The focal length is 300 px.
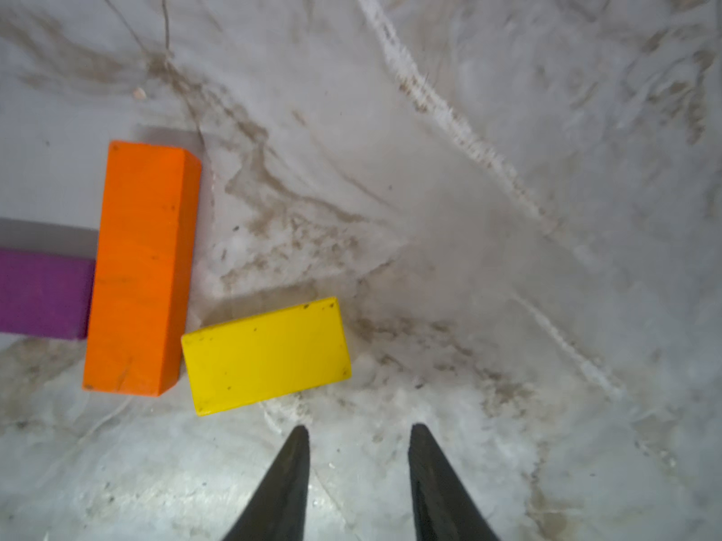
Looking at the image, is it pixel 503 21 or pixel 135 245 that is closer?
pixel 135 245

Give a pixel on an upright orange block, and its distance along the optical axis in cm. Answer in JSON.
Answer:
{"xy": [140, 267], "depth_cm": 11.4}

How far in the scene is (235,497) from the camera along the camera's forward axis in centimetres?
12.9

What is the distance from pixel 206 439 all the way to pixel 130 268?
73 millimetres

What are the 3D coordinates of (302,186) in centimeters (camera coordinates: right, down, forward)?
(-2.6, -3.4, 13.3)

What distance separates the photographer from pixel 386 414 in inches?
5.28

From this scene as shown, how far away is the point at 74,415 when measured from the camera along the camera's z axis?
0.125 meters

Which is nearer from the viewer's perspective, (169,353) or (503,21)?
(169,353)

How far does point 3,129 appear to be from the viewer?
12.4cm

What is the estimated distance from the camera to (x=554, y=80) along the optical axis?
0.141 m

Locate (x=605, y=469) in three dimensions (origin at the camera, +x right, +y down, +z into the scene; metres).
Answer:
(0.113, 0.086, 0.141)

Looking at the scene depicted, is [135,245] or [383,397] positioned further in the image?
[383,397]

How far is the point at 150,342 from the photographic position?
0.114 m

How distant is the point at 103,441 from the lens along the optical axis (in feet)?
0.414

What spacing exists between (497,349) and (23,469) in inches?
8.03

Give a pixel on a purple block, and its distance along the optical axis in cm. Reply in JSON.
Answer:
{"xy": [9, 290], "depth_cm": 11.1}

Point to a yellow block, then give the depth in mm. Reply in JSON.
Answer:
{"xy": [266, 355], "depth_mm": 117}

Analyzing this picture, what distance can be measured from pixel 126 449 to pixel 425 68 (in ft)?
0.659

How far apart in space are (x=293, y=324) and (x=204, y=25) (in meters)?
0.126

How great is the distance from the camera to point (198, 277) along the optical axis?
0.424 feet
